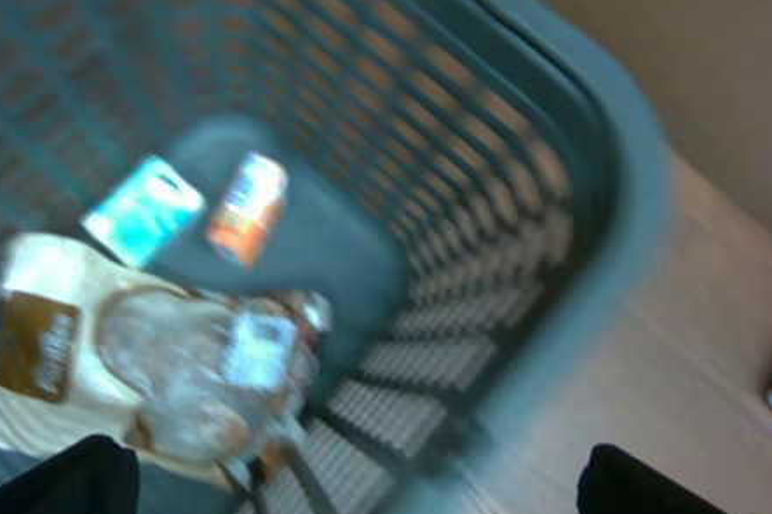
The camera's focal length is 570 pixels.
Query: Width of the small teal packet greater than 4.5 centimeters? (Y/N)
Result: Y
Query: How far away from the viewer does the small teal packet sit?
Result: 42.0 centimeters
